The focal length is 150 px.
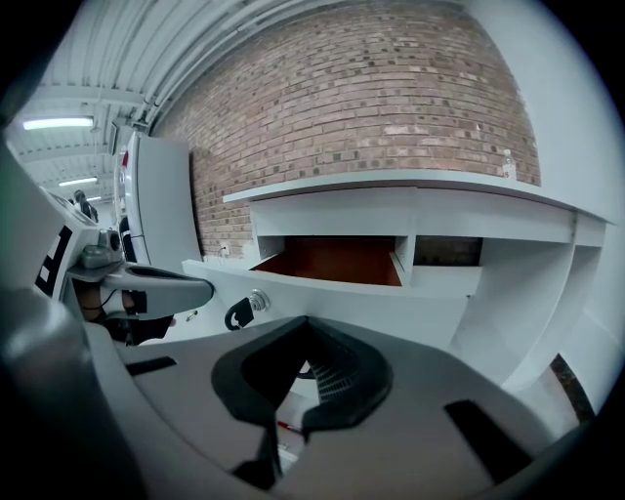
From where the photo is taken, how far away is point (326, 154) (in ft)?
2.36

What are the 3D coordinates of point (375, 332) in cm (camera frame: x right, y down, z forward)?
(4.0, 5.3, 7.7)

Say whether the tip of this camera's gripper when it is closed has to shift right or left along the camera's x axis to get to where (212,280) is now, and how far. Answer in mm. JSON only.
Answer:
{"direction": "left", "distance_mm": 101}

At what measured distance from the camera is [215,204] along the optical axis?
44.24 inches

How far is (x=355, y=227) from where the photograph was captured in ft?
0.79

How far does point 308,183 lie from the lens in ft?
0.62

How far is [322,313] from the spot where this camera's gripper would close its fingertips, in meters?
0.02

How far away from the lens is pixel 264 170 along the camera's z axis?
876 millimetres

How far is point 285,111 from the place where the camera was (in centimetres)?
72.1

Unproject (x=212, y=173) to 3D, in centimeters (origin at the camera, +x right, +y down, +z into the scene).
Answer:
(-83.9, -61.4, 105.7)

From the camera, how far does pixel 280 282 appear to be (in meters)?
0.12

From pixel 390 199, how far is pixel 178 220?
5.136 feet

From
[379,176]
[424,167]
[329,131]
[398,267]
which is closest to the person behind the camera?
[379,176]

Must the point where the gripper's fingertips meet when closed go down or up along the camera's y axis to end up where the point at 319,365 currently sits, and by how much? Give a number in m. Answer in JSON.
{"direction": "down", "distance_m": 0.029}

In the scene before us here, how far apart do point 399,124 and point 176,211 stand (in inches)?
68.15

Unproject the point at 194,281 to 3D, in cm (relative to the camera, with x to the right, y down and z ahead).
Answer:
(-11.3, 3.6, 12.1)

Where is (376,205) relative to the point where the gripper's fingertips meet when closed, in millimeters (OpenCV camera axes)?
(112, -115, 112)

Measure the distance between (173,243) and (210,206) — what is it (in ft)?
1.56

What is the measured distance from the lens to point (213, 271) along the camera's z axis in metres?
0.14

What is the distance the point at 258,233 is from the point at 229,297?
0.657ft

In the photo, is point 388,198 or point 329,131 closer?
point 388,198

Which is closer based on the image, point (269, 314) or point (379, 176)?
point (269, 314)

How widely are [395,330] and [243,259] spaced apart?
3.973 ft

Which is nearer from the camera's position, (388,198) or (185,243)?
(388,198)

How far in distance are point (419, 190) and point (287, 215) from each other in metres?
0.24

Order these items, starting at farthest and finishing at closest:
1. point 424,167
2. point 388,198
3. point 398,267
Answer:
point 424,167, point 398,267, point 388,198

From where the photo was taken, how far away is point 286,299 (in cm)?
11.6
